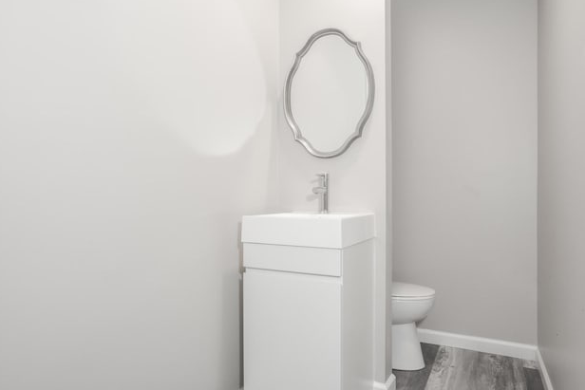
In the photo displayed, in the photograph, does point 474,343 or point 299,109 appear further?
point 474,343

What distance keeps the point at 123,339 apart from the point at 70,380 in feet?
0.64

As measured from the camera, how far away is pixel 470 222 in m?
2.66

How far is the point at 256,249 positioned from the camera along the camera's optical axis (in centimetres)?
177

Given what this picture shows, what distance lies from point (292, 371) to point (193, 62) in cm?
129

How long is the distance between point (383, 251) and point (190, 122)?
42.3 inches

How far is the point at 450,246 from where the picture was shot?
2.72 m

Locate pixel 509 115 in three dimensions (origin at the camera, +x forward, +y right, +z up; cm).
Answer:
(256, 132, 48)

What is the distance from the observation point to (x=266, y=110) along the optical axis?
2180mm

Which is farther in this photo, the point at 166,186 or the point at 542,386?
the point at 542,386

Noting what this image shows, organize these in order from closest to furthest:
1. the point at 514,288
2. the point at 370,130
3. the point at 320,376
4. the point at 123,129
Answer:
1. the point at 123,129
2. the point at 320,376
3. the point at 370,130
4. the point at 514,288

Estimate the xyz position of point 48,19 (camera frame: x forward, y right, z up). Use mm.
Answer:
(1127, -653, 471)

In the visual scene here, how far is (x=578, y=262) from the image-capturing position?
4.60 ft

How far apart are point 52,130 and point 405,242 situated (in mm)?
2277

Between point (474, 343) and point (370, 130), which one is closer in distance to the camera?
point (370, 130)

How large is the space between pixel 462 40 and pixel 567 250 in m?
1.61

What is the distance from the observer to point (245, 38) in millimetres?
1988

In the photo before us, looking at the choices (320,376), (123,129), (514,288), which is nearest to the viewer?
(123,129)

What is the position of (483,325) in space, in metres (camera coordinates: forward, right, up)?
(2.63, 1.20, -0.81)

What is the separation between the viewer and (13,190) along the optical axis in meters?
1.05

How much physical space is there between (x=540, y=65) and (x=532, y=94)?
193mm

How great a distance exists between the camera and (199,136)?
1701 millimetres

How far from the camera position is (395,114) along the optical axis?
287cm
